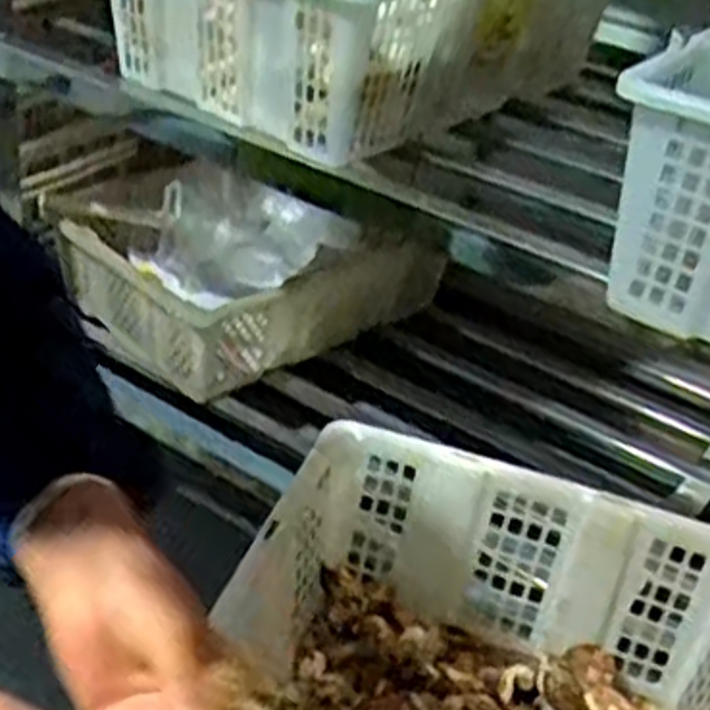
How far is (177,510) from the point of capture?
1.28 m

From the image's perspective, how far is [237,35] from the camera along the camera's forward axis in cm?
97.9

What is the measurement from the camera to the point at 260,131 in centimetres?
102.4

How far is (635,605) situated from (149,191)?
90.6 centimetres

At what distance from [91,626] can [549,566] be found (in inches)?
19.17

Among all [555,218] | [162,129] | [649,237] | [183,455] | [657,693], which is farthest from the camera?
[162,129]

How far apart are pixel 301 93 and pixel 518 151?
272mm

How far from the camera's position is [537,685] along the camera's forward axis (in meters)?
0.80

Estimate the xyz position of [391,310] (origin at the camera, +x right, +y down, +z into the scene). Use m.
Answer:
(0.051, -0.063, 1.577)

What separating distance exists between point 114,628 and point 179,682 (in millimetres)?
52

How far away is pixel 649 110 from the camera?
699mm

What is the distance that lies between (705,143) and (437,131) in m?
0.47

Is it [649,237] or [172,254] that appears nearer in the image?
[649,237]

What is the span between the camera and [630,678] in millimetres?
905

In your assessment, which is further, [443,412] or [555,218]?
[443,412]

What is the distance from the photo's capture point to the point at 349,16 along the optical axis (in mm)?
899

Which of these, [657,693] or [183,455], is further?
[183,455]

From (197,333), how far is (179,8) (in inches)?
15.48

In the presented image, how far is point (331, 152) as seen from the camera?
0.96 metres

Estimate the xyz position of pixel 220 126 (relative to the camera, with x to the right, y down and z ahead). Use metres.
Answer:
(-0.131, -0.222, 1.064)

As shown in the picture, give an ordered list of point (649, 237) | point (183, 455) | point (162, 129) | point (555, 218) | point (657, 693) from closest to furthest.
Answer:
point (649, 237) < point (657, 693) < point (555, 218) < point (183, 455) < point (162, 129)

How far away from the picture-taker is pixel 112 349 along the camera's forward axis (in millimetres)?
1443

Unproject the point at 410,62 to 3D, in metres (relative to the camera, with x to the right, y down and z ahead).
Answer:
(0.049, -0.259, 0.987)
